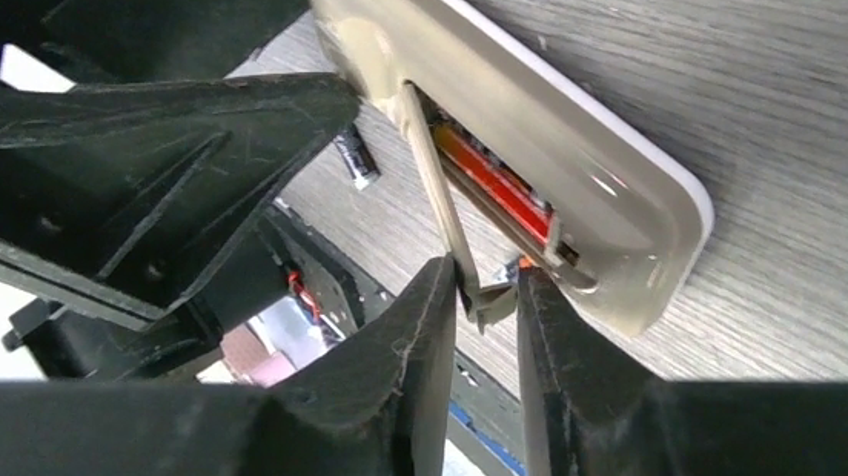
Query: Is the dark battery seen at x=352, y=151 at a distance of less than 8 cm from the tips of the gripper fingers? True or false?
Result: false
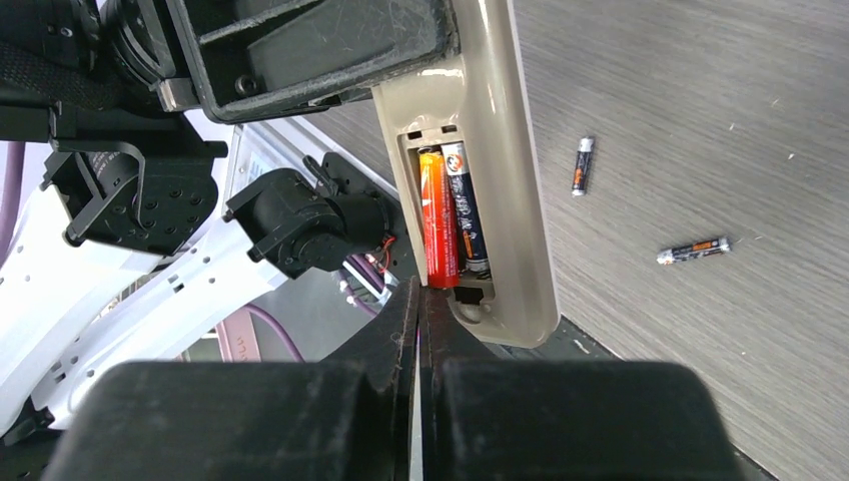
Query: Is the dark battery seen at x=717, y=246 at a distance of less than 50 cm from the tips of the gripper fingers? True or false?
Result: true
